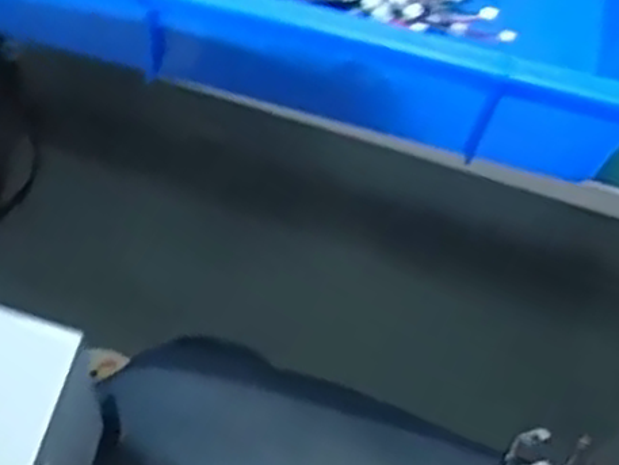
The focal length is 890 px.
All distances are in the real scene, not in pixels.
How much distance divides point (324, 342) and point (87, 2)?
2.887 feet

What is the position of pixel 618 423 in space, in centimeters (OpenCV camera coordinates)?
(34.0, 20.9, 114.5)

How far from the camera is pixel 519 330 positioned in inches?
44.87

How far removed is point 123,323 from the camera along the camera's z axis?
1259 millimetres

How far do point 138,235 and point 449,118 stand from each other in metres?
0.84

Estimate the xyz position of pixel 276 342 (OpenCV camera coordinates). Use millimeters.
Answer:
(-48, 144, 1240)

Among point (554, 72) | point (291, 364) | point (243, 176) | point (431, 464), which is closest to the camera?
point (554, 72)

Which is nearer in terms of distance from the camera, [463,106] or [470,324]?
[463,106]

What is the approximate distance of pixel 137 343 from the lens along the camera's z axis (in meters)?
1.27

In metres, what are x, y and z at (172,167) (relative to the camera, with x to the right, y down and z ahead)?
(-0.170, -0.080, 1.106)

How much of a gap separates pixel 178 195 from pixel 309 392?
563 millimetres

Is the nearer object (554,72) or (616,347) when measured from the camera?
(554,72)

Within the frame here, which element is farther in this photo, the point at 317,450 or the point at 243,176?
the point at 243,176

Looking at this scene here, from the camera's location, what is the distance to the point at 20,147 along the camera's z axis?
1109 mm

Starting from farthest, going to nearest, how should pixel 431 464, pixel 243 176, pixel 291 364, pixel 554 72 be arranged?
pixel 291 364
pixel 243 176
pixel 431 464
pixel 554 72

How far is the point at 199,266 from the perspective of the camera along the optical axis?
1203mm

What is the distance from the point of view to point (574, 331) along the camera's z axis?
1113mm

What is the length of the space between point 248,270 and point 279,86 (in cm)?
79.6

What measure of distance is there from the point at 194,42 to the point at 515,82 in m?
0.14

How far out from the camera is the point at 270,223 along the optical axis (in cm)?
113.0

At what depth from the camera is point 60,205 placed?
1175 mm

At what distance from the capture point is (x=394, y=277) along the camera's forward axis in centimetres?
113.7

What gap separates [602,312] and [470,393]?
0.20 metres
